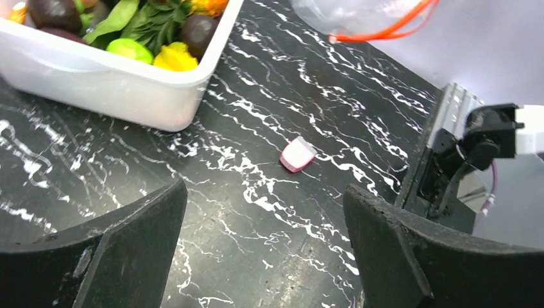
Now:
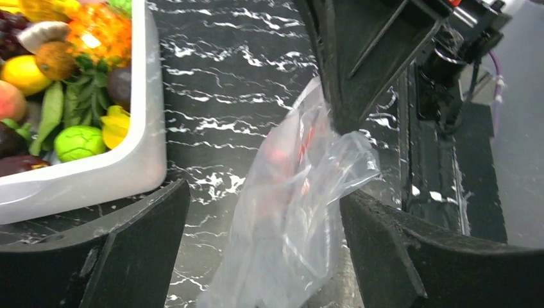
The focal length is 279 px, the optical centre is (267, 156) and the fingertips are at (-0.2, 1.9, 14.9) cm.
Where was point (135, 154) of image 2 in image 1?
[184, 89]
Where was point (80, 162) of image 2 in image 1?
[138, 65]
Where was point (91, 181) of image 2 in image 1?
[124, 91]
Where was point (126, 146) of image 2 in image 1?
[185, 77]
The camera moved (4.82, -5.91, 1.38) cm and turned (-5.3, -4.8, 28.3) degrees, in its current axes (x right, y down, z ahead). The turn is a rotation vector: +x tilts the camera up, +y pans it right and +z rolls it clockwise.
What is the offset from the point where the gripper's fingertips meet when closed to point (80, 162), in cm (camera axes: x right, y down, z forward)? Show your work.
Same point in image 1: (138, 65)
Lens distortion: small
Without the rotation = (138, 65) rotated by (5.3, 4.8, -28.3) degrees = (129, 107)
Shift in y = 107 − 162 = -55 px
Pixels from centre = 107 − 156 = -49 px
Depth = (focal length × move down − pixels from centre × move ahead) / shift = (279 × (-5.91) − (-49) × 1.38) / (-55) = (-1648.89 − (-67.62)) / (-55) = -1581.27 / (-55) = 28.8 cm
Right of the camera ≈ -19.6 cm
Down from the camera ≈ 0.6 cm
From the fingertips = (right, down, depth) − fingertips = (-19.6, 0.6, 28.8) − (-0.2, 1.9, 14.9) = (-19.4, -1.3, 13.9) cm
Between the fingers? no
